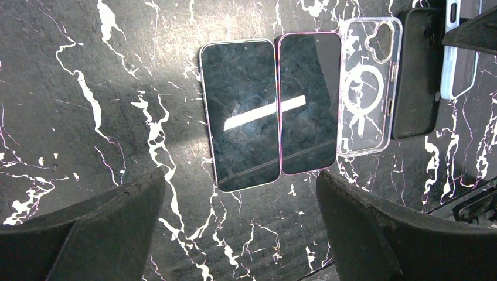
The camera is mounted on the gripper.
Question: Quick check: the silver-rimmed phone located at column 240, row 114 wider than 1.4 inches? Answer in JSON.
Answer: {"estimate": true}

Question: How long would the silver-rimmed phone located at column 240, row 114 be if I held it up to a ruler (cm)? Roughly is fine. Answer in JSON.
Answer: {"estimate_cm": 14}

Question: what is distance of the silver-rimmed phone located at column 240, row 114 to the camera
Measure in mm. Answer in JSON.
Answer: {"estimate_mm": 247}

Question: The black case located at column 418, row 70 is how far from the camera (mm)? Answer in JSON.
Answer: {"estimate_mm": 303}

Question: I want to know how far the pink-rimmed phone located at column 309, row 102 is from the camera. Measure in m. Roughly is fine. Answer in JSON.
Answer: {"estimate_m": 0.26}

